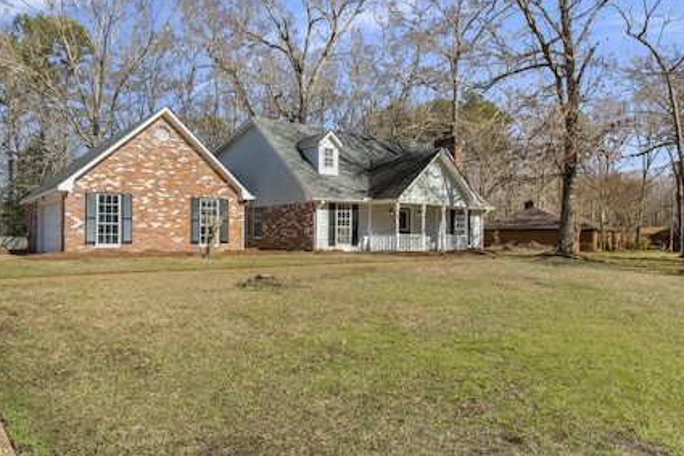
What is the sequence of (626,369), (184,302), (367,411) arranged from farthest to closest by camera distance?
1. (184,302)
2. (626,369)
3. (367,411)

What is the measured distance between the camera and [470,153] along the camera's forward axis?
2679cm

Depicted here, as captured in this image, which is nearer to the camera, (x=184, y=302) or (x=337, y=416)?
(x=337, y=416)

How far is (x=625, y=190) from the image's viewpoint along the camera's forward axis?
1671 inches

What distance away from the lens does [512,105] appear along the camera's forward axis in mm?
20463

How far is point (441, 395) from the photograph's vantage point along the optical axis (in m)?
3.80

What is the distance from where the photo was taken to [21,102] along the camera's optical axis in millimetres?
29591

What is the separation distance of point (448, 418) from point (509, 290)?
6.00 m

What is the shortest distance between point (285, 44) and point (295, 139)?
8283mm

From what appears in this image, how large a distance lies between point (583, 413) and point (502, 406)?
1.63 feet

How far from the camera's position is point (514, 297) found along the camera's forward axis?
27.4 ft

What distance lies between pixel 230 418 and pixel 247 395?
0.40m

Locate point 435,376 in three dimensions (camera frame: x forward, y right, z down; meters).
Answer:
(4.21, 0.71, 1.17)

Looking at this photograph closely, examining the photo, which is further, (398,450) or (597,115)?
(597,115)

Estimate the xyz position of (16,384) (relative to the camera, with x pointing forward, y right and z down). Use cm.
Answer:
(353, -238, 115)

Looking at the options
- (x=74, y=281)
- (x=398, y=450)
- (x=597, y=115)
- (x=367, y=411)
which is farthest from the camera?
(x=597, y=115)

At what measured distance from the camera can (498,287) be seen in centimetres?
939

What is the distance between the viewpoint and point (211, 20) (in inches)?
1073

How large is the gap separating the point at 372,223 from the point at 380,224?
18.7 inches

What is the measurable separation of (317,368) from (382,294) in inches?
155

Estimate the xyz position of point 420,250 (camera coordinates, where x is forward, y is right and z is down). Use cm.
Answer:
(2293, 327, 98)

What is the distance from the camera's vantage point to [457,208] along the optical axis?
82.2 feet

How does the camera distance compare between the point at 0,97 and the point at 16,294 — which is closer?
the point at 16,294
